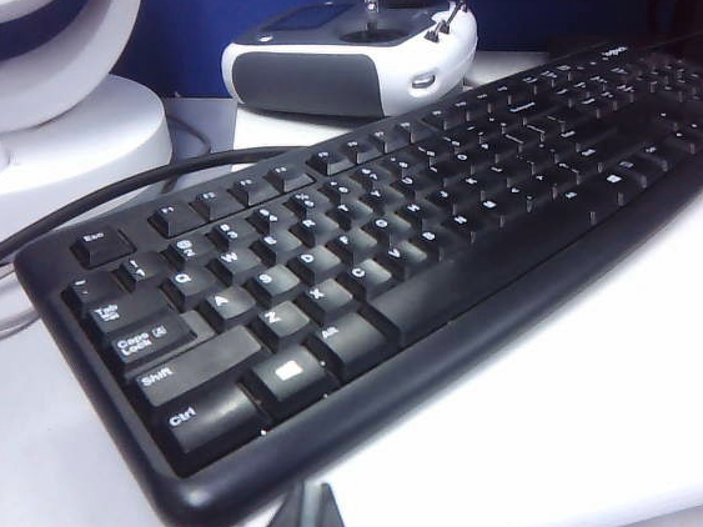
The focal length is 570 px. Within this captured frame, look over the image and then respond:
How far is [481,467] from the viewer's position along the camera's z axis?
173 millimetres

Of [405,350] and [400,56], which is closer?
[405,350]

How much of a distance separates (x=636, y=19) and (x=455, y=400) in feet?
1.56

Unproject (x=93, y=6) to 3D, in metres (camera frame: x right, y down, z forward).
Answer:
(-0.166, -0.165, 0.372)

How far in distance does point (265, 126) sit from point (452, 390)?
237mm

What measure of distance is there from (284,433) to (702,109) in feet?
1.07

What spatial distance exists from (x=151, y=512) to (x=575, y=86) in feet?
1.10

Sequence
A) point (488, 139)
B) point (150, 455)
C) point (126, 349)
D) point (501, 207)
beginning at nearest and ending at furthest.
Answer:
point (150, 455), point (126, 349), point (501, 207), point (488, 139)

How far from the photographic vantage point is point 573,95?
35.0 cm

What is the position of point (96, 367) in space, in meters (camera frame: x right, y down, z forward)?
(-0.079, 0.033, 0.180)

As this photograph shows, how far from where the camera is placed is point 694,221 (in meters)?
0.29

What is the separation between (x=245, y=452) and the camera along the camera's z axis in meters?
0.16

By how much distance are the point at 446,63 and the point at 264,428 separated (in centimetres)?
26.5

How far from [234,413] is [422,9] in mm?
337

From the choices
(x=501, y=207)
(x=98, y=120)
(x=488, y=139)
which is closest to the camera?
(x=501, y=207)

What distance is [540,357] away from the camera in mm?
208

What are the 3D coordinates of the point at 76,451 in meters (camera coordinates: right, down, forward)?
(-0.111, 0.076, 0.233)

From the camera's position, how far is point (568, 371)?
0.20 meters

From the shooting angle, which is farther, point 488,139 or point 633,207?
point 488,139

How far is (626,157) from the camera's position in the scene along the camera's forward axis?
0.29m

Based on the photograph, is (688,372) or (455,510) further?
(688,372)

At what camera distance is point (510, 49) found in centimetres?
53.2

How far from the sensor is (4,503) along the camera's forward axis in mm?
215
